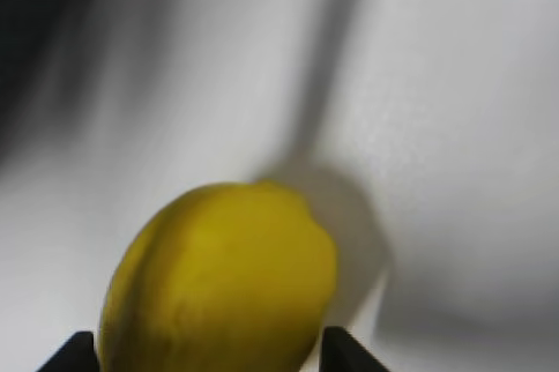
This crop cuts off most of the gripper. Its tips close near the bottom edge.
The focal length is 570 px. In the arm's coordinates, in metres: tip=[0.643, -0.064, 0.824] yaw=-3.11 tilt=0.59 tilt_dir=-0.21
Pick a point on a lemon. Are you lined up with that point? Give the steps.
Lemon: pixel (220, 312)
Where the gripper would land: (283, 305)
Offset right in the image ≈ 0.008 m (as if seen from straight overhead; perspective puts the point's pixel left of the landing spot)
Offset up in the image ≈ 0.017 m
Image right, in the arm's axes = (cos(yaw), sin(yaw)) = (cos(-3.11), sin(-3.11)) = (-1.000, -0.032)
Image up, in the arm's axes = (-sin(yaw), cos(yaw)) = (0.032, -1.000)
Move = offset right · image right + offset up · image up = 0.008 · (-1.000, -0.032) + 0.017 · (0.032, -1.000) = (-0.007, -0.017) m
New position = tip + move = (0.643, -0.064) + (-0.007, -0.017) = (0.636, -0.081) m
Length of the move = √((-0.007)² + (-0.017)²) = 0.018 m
Lined up (within 0.02 m)? 0.018 < 0.02, so yes
